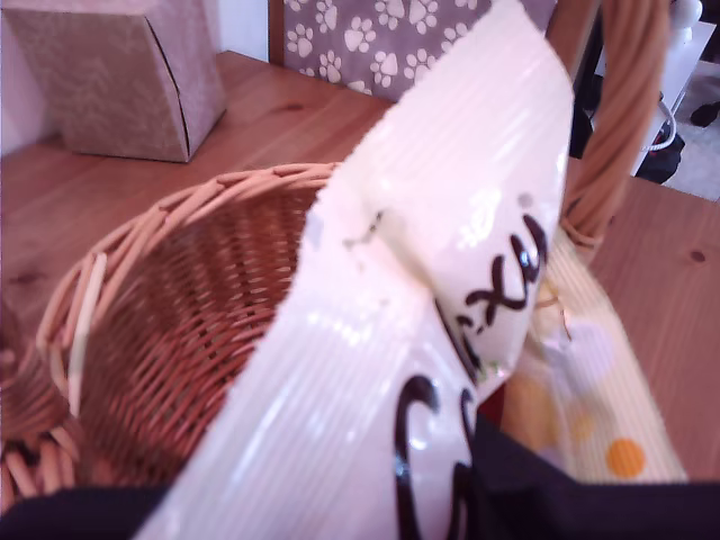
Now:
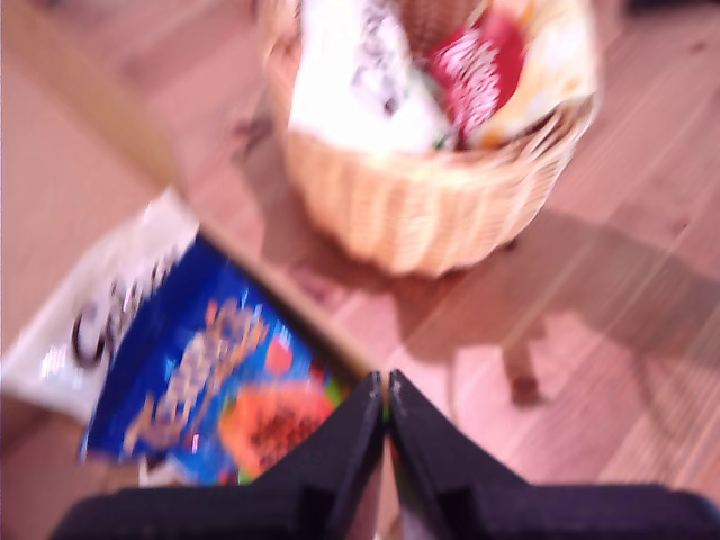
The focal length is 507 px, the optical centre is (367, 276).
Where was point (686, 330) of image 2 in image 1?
out of view
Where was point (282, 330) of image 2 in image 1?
out of view
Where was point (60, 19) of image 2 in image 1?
out of view
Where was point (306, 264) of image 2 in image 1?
out of view
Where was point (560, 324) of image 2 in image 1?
out of view
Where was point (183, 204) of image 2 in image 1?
out of view
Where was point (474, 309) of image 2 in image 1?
out of view
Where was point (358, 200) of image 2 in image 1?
out of view
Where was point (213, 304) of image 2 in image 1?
out of view
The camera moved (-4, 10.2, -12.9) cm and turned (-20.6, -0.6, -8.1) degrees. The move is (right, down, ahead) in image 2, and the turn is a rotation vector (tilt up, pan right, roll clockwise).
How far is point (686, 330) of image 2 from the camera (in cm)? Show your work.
Match in image 1: out of view, so can't triangulate
Depth by eye ~ 34.4 cm
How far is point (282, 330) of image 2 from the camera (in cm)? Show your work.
Match in image 1: out of view, so can't triangulate
Depth by eye ~ 26.3 cm
